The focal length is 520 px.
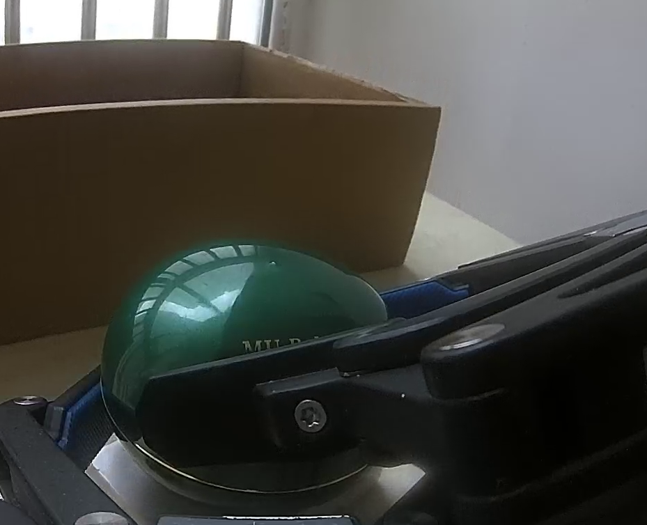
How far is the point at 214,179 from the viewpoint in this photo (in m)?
0.26

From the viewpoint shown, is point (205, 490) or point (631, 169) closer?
point (205, 490)

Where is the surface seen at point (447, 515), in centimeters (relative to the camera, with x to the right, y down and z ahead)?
(1.9, 3.6, 6.8)

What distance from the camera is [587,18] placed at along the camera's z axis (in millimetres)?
586

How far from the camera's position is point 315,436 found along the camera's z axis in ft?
0.27

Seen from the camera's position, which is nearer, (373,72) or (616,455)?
(616,455)

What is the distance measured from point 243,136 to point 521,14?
595 millimetres

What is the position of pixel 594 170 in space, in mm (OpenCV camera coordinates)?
(381, -125, 655)

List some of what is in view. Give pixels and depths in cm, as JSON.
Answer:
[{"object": "open cardboard box", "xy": [95, 203], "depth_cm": 22.6}]

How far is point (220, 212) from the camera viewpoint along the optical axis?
27.0 cm

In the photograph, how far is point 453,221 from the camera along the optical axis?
0.54 meters

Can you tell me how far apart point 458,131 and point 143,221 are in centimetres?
65.9

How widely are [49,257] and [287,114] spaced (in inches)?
5.47

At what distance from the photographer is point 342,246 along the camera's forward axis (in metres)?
0.34

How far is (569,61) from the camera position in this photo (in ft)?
2.06

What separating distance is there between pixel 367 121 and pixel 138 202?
0.14m

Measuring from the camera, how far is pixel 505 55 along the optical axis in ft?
2.29

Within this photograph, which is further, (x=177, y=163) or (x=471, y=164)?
(x=471, y=164)
